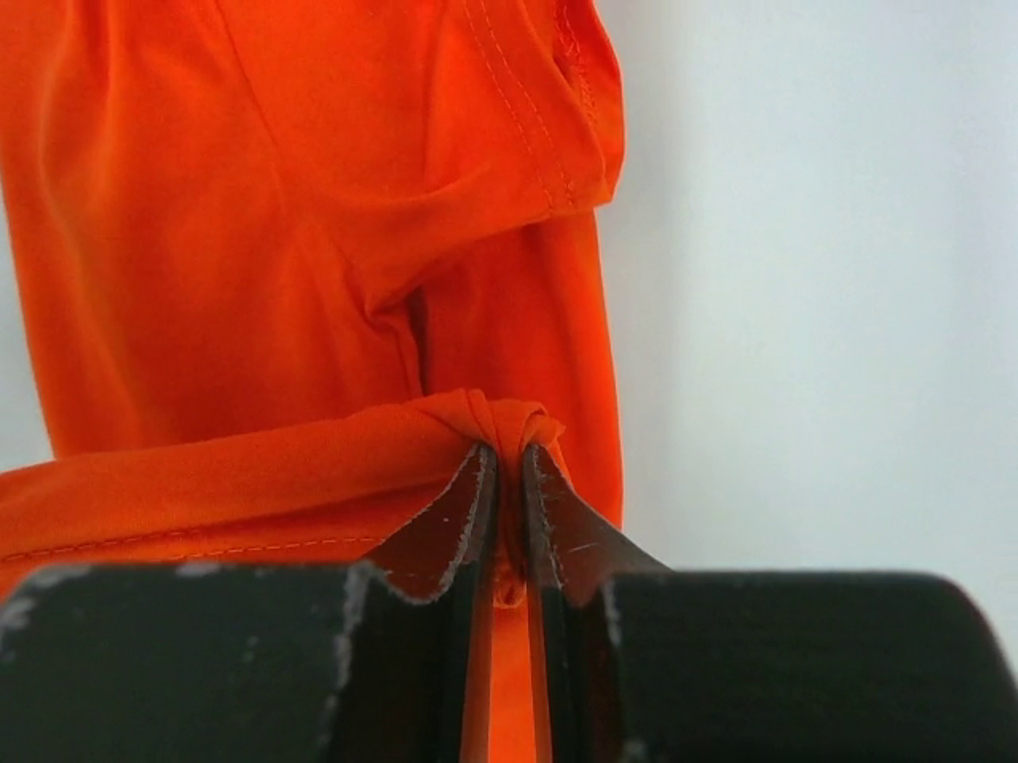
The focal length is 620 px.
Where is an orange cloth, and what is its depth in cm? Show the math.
Position in the image: (303, 218)
Edge pixels: (23, 302), (602, 302)
Size in the image = 602 − 23 = 579 px
True size ≈ 19.2 cm
Depth = focal length × true size / size in the image = 620 × 19.2 / 579 = 20.6 cm
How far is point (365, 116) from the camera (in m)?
0.184
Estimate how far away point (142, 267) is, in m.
0.195
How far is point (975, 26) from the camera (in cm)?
19.6
